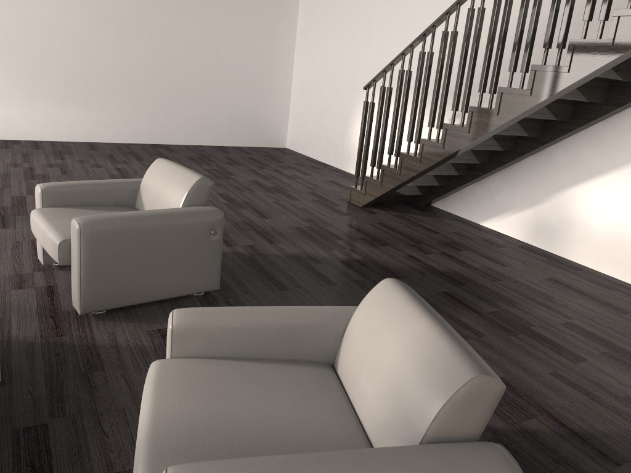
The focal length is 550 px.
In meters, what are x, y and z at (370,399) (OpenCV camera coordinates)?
(0.16, 0.55, 1.62)

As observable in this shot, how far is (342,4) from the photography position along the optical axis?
801cm

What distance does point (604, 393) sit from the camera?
269 cm

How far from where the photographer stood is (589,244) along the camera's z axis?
15.4ft

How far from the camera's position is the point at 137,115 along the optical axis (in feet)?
27.8

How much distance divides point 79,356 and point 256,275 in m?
1.40

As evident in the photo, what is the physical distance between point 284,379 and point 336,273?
2.16 meters

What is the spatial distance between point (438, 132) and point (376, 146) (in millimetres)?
969

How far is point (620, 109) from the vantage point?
433 centimetres

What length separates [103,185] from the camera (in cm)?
355

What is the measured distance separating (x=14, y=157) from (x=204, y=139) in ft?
10.2

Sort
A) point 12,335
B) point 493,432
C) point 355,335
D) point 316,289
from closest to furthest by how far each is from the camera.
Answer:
point 355,335 → point 493,432 → point 12,335 → point 316,289

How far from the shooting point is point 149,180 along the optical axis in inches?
141

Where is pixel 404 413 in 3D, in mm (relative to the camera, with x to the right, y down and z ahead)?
(235, 523, 1441)

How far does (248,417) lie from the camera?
5.11 ft

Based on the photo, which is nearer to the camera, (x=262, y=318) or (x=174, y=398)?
(x=174, y=398)

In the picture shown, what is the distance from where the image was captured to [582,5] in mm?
4662

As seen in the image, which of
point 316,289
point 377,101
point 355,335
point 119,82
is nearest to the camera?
point 355,335

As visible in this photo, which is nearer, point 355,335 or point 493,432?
point 355,335

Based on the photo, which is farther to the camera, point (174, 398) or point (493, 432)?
point (493, 432)

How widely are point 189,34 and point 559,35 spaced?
620cm

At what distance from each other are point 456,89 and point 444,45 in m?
0.44

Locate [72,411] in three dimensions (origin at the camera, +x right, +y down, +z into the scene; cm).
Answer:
(-95, 77, 214)
